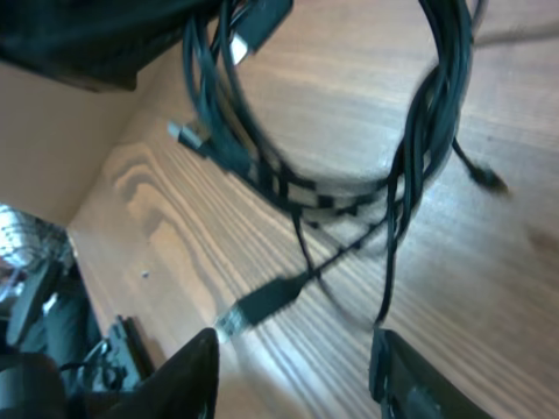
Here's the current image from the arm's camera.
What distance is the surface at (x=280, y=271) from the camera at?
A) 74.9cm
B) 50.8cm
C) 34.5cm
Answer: C) 34.5cm
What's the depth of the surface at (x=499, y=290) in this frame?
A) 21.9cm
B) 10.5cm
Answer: A) 21.9cm
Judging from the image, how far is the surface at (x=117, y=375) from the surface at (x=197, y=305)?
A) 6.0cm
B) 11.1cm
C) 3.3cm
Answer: B) 11.1cm
